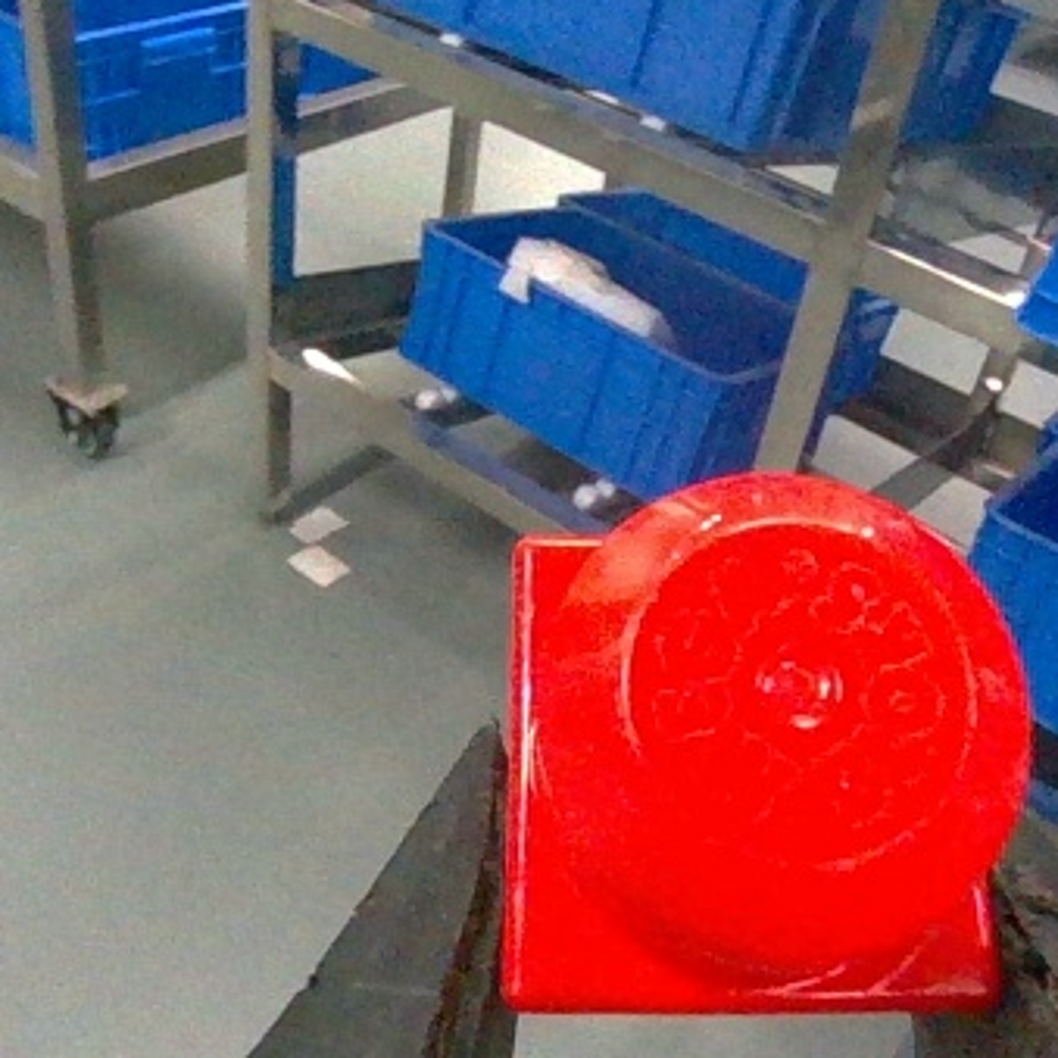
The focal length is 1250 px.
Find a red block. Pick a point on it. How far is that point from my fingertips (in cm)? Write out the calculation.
Where the fingertips would meet: at (702, 770), depth ≈ 10.1 cm
Red block: at (769, 741), depth ≈ 7.1 cm
Forward = object depth − fingertip depth = 7.1 − 10.1 = -3.0 cm
Right of the fingertips ≈ 0.1 cm
Down from the fingertips ≈ -0.8 cm
Total distance = √(forward² + right² + down²) = √((-3.0)² + 0.1² + (-0.8)²) = 3.1 cm
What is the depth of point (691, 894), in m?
0.070
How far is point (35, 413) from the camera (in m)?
1.750
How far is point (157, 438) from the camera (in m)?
1.744
